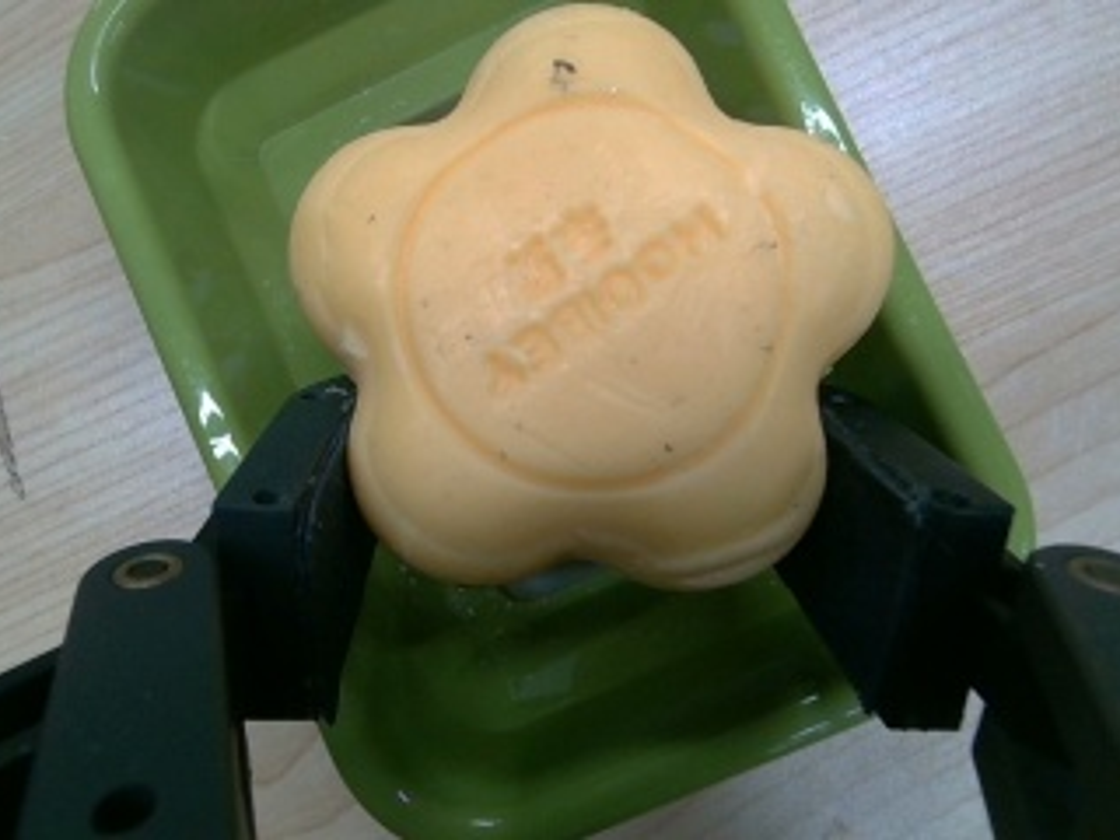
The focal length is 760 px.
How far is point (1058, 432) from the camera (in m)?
0.123
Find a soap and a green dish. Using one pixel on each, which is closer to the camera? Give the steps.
Soap: at (593, 253), depth ≈ 6.2 cm
Green dish: at (547, 708), depth ≈ 11.3 cm
Compare the depths: 6.2 < 11.3
Closer: soap
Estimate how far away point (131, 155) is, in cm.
9.9
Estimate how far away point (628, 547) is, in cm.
6.7
